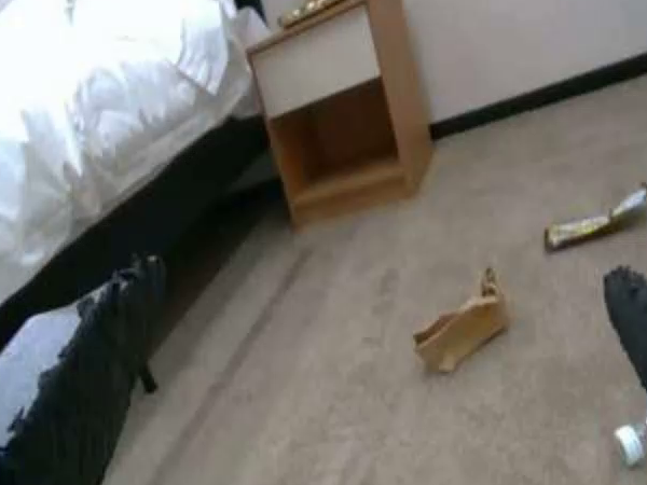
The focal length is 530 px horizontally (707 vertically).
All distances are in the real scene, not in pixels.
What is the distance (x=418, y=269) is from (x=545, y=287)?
301mm

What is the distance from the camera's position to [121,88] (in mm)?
1201

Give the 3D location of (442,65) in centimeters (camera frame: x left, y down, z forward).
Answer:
(-40.0, -44.2, 176.0)

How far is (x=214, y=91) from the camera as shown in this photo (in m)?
1.396

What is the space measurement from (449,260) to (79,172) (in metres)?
0.776

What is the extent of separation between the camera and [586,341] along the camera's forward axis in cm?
80.4

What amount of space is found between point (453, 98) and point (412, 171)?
35.9cm

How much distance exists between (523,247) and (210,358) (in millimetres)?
730

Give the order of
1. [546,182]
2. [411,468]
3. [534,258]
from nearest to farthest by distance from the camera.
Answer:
[411,468]
[534,258]
[546,182]

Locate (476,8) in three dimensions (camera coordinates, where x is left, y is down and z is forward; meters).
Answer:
(-0.486, -0.556, 1.673)

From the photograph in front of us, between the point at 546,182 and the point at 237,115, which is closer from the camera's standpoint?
the point at 546,182

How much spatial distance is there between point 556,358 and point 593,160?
0.625m

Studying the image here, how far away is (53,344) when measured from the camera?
3.54 inches

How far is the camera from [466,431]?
754mm

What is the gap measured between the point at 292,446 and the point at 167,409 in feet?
1.258

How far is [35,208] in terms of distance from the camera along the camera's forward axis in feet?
3.053

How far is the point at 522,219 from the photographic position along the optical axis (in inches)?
46.26

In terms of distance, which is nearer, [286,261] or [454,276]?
[454,276]

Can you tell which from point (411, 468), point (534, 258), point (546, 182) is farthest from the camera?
point (546, 182)

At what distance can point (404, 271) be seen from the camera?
1.201 meters

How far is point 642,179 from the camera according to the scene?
1.113 m

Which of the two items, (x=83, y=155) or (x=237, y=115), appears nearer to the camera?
(x=83, y=155)

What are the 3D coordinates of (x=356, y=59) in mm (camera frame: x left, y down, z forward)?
(-92, -374, 1454)
